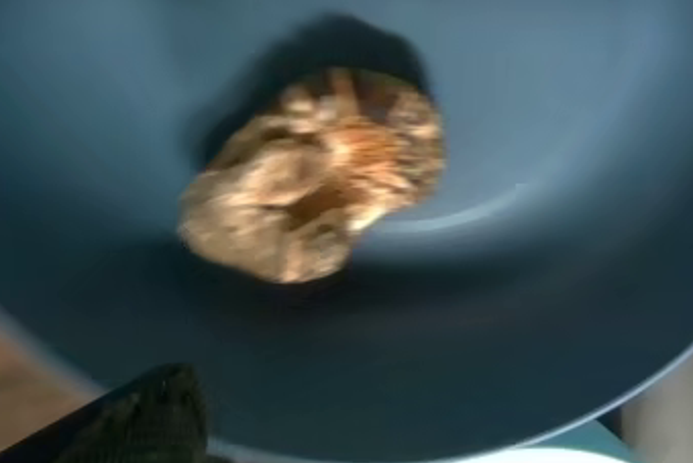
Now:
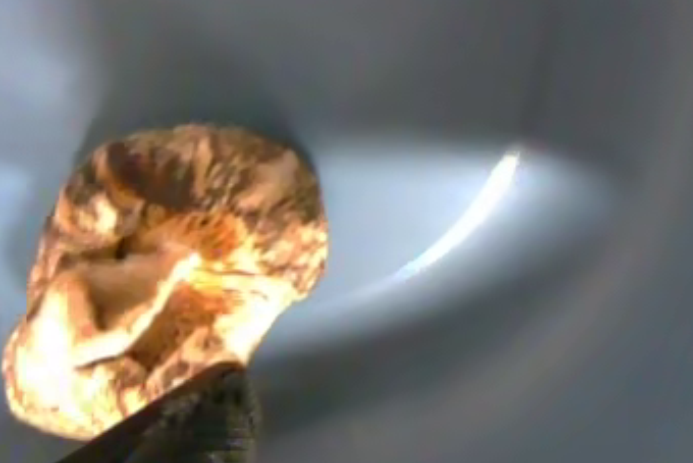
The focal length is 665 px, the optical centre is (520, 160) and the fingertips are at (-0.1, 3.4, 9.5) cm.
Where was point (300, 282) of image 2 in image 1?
[417, 195]
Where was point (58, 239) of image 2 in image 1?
[280, 116]
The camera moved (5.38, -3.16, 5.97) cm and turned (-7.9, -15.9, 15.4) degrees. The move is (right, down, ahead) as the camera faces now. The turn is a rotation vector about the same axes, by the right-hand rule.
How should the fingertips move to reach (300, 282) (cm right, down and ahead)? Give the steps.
Same point in image 1: (417, 195)
Lens distortion: small
With the camera's turn undone = (417, 195) rotated by (7.9, 15.9, -15.4) degrees = (601, 105)
Disparity in x = 601 − 300 = 301 px
Pixels from centre = 601 − 520 = 81 px
Depth = (focal length × move right − pixels from centre × move ahead) / disparity = (665 × 5.38 − 81 × 5.97) / 301 = (3577.7 − 483.57) / 301 = 3094.13 / 301 = 10.3 cm
Right of the camera = (x − centre x) × depth / focal length = (300 − 520) × 10.3 / 665 = -3.4 cm
Down from the camera = (y − centre y) × depth / focal length = (282 − 160) × 10.3 / 665 = 1.9 cm
From the fingertips = (right, down, depth) − fingertips = (-3.4, 1.9, 10.3) − (-0.1, 3.4, 9.5) = (-3.3, -1.5, 0.8) cm
Is that point where the fingertips would close? maybe
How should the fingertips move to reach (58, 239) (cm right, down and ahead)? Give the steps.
Same point in image 1: (280, 116)
Lens distortion: small
With the camera's turn undone = (280, 116) rotated by (7.9, 15.9, -15.4) degrees = (456, 67)
Disparity in x = 456 − 58 = 398 px
Pixels from centre = 456 − 520 = -64 px
Depth = (focal length × move right − pixels from centre × move ahead) / disparity = (665 × 5.38 − (-64) × 5.97) / 398 = (3577.7 − (-382.08)) / 398 = 3959.78 / 398 = 9.9 cm
Right of the camera = (x − centre x) × depth / focal length = (58 − 520) × 9.9 / 665 = -6.9 cm
Down from the camera = (y − centre y) × depth / focal length = (239 − 160) × 9.9 / 665 = 1.2 cm
From the fingertips = (right, down, depth) − fingertips = (-6.9, 1.2, 9.9) − (-0.1, 3.4, 9.5) = (-6.8, -2.2, 0.4) cm
Is that point where the fingertips would close? no
